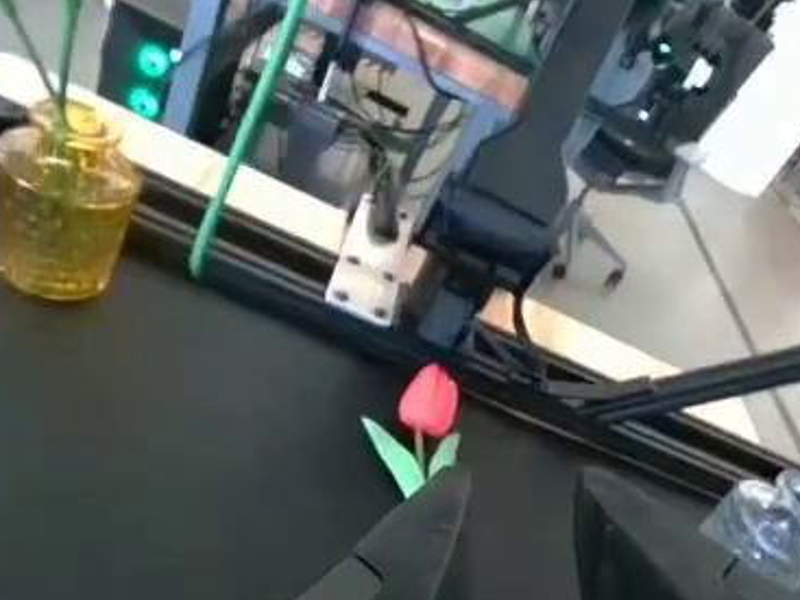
- Planning a pinch grasp: is the red tulip at (430,398) narrower than the 0.05 metres finger gap? (Y/N)
- Y
- Tell me the distance between the camera and the red tulip at (430,398). No need to be exact.
- about 0.45 metres
